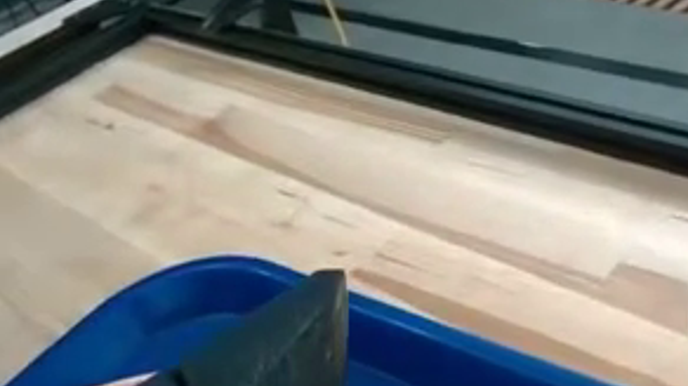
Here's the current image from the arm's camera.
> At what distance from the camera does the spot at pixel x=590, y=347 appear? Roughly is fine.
Approximately 33 cm.
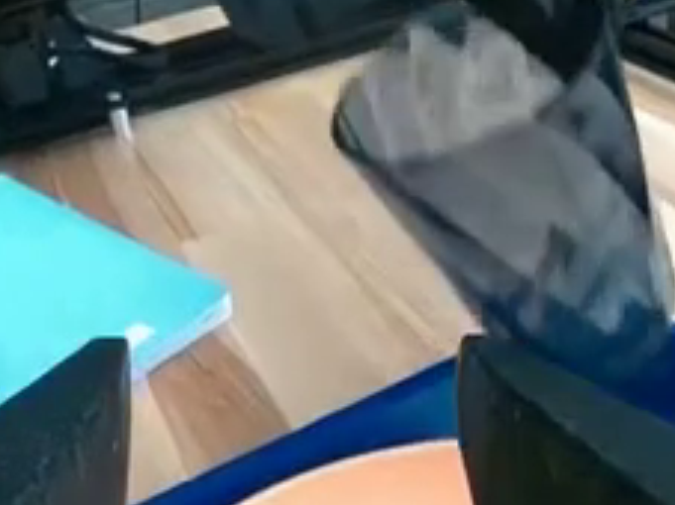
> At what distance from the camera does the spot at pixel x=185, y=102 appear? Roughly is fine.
Approximately 66 cm.
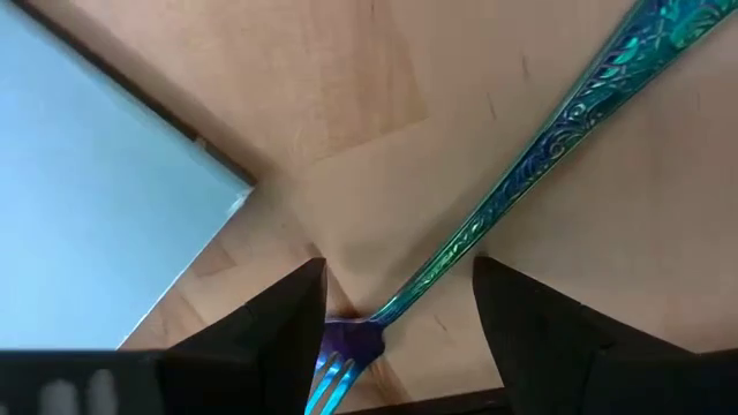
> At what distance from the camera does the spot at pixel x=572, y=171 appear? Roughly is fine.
Approximately 9 cm.
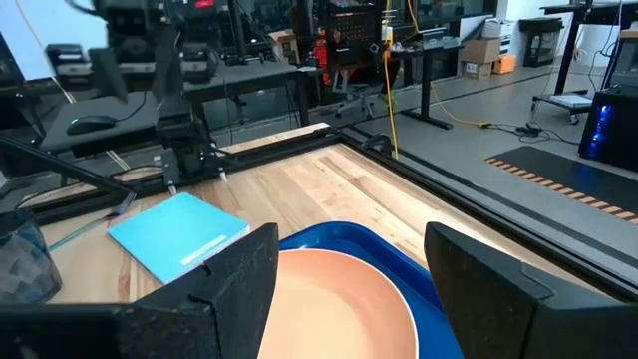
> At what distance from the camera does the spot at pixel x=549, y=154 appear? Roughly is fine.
Approximately 262 cm.
